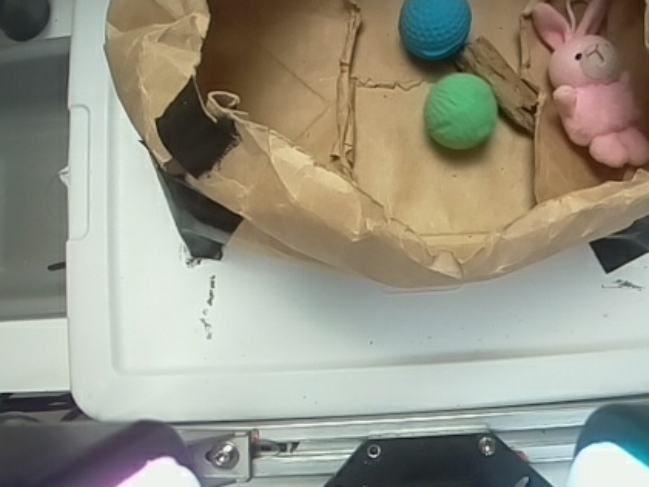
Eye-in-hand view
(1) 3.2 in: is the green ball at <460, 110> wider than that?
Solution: No.
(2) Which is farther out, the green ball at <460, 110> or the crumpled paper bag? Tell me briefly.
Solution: The green ball is the more distant one.
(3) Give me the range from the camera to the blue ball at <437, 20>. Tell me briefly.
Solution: 10.3 in from the camera.
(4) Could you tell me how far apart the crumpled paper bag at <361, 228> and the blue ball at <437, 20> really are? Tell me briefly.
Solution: About 6.1 in apart.
